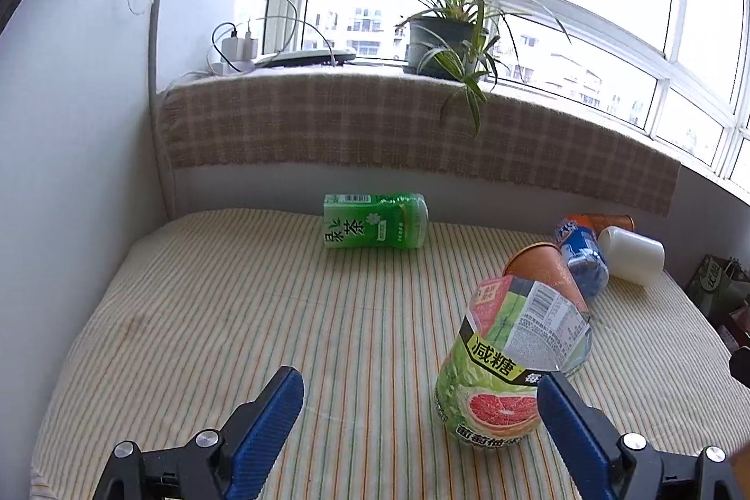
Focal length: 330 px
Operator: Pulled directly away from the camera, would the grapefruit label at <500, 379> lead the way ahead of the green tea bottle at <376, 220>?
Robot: No
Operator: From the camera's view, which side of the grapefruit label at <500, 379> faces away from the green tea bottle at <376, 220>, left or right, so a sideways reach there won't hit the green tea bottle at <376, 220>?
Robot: Right
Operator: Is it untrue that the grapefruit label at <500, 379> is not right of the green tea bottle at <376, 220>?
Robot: Yes
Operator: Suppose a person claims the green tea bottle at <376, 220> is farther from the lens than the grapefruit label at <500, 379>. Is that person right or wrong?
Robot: Right
